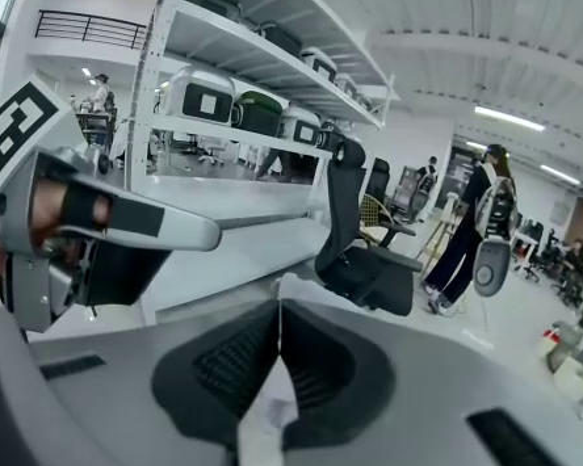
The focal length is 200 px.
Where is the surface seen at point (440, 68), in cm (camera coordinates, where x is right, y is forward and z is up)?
(241.3, 204.2, 244.6)

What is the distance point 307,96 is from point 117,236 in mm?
1647

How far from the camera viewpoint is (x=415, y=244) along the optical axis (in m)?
2.994

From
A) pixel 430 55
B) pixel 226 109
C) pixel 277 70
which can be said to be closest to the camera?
pixel 226 109

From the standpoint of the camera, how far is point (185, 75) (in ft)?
1.997

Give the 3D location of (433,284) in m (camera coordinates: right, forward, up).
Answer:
(1.476, 1.851, -0.577)

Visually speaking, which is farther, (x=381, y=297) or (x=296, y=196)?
(x=296, y=196)

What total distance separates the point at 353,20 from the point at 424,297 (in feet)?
10.611

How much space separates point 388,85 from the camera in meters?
1.512

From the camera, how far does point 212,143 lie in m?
3.893

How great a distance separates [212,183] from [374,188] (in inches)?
76.85

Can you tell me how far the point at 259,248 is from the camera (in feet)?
5.271

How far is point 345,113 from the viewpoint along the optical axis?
1.554 m

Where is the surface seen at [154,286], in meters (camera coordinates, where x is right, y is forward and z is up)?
(-0.725, 0.937, -0.312)

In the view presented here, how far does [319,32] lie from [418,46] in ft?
6.066

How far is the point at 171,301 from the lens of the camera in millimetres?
931

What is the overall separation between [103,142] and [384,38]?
5.340 meters

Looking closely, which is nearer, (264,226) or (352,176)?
(352,176)

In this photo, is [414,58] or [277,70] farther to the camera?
[414,58]

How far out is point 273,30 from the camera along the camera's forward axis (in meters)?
0.683

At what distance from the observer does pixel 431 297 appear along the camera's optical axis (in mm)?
1740

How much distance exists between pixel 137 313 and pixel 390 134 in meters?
6.002

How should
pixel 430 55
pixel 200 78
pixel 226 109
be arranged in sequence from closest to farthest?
pixel 200 78, pixel 226 109, pixel 430 55
